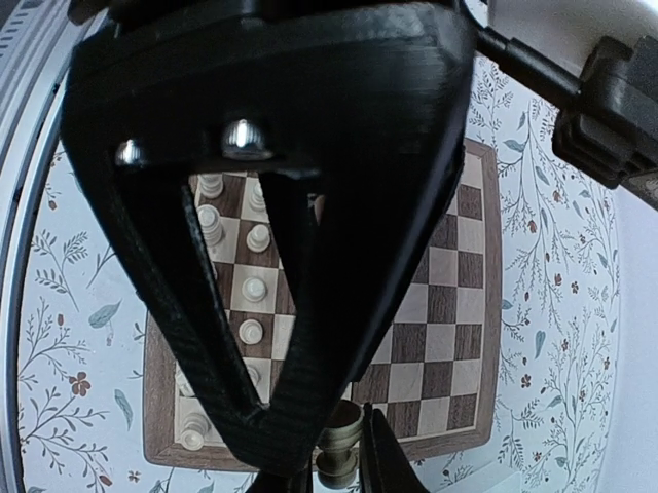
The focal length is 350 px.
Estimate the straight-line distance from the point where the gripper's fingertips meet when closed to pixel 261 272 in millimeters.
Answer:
148

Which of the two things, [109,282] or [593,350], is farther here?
[593,350]

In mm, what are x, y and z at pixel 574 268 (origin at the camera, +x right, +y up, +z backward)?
(307, -30, -369)

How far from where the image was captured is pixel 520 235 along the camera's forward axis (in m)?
0.343

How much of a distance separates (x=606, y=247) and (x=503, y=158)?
0.780ft

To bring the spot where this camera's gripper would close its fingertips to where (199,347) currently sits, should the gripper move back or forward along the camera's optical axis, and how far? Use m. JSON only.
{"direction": "back", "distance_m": 0.036}

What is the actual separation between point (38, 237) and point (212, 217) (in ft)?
0.478

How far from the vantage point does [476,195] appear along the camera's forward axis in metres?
0.299

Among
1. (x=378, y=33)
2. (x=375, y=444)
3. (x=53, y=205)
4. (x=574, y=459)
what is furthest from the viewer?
(x=574, y=459)

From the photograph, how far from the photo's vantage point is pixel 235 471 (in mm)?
201

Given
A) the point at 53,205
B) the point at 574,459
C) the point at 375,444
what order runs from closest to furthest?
the point at 375,444
the point at 53,205
the point at 574,459

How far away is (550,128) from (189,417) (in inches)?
20.54

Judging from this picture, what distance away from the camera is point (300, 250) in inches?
4.37

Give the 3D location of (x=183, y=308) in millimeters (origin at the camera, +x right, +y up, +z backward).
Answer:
(-25, -11, -56)

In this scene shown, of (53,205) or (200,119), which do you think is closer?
(200,119)

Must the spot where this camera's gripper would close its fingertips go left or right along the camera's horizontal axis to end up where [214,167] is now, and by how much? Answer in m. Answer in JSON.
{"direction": "left", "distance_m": 0.018}

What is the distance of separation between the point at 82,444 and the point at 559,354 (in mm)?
482

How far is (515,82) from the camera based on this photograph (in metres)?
0.394

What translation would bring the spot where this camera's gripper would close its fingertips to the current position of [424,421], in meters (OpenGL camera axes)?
(0.073, -0.088, -0.154)

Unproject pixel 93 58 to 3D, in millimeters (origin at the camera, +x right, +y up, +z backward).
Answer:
(-39, 30, -42)

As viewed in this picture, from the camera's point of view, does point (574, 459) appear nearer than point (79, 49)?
No

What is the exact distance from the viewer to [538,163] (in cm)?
37.6

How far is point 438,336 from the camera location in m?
0.262

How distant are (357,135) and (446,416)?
0.931 ft

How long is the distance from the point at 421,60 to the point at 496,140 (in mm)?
387

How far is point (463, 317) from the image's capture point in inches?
10.74

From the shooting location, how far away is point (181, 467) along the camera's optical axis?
190 mm
